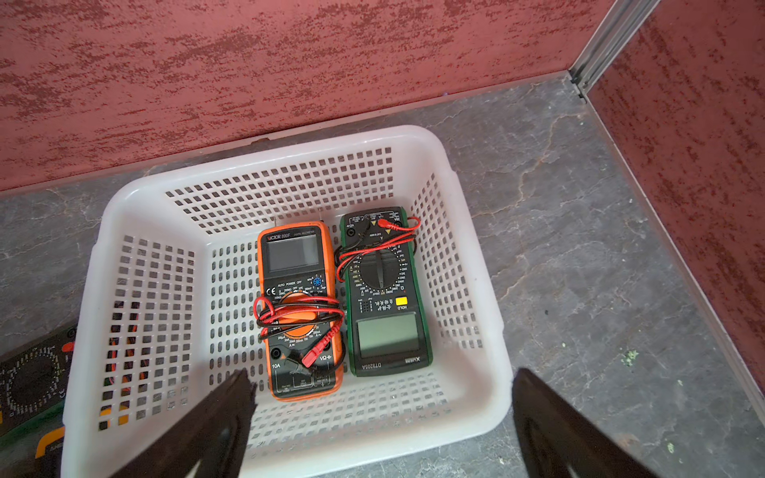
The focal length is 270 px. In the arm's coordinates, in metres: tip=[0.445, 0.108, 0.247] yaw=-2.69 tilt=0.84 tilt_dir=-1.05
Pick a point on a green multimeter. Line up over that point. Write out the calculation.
Green multimeter: pixel (385, 290)
Spot straight below the gripper: (392, 362)
Offset right in the picture: about -0.006 m
Offset up in the picture: about 0.067 m
Picture right, in the arm's axes = (cos(yaw), sin(yaw)) = (cos(-2.69), sin(-2.69)) = (-0.900, -0.436)
Picture up, in the arm's axes = (-sin(yaw), cos(yaw)) = (0.436, -0.900)
Move = offset right * picture right + offset up * picture up = -0.006 * (-0.900, -0.436) + 0.067 * (0.436, -0.900) = (0.035, -0.058) m
New position = tip + move = (0.445, 0.108) + (0.035, -0.058) = (0.480, 0.050) m
Distance to move = sqrt(0.035^2 + (-0.058)^2) = 0.068 m
Lined up before moving (within 0.02 m)? 0.068 >= 0.02, so no
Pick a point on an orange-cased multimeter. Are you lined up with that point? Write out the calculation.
Orange-cased multimeter: pixel (299, 305)
Spot straight below the gripper: (392, 362)
Offset right in the picture: about -0.096 m
Offset up in the picture: about 0.050 m
Picture right, in the arm's axes = (cos(yaw), sin(yaw)) = (cos(-2.69), sin(-2.69)) = (-0.900, -0.436)
Picture up, in the arm's axes = (-sin(yaw), cos(yaw)) = (0.436, -0.900)
Move = offset right * picture right + offset up * picture up = -0.096 * (-0.900, -0.436) + 0.050 * (0.436, -0.900) = (0.108, -0.003) m
New position = tip + move = (0.445, 0.108) + (0.108, -0.003) = (0.553, 0.105) m
Distance to move = sqrt(0.108^2 + (-0.003)^2) = 0.108 m
Lined up (within 0.02 m)? 0.108 >= 0.02, so no
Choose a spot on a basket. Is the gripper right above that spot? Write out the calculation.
Basket: pixel (269, 161)
Spot straight below the gripper: (392, 362)
Offset right in the picture: about -0.124 m
Offset up in the picture: about 0.179 m
Picture right, in the arm's axes = (cos(yaw), sin(yaw)) = (cos(-2.69), sin(-2.69)) = (-0.900, -0.436)
Picture up, in the arm's axes = (-sin(yaw), cos(yaw)) = (0.436, -0.900)
Move = offset right * picture right + offset up * picture up = -0.124 * (-0.900, -0.436) + 0.179 * (0.436, -0.900) = (0.190, -0.107) m
New position = tip + move = (0.445, 0.108) + (0.190, -0.107) = (0.635, 0.001) m
Distance to move = sqrt(0.190^2 + (-0.107)^2) = 0.218 m
Lined up (within 0.02 m)? 0.218 >= 0.02, so no
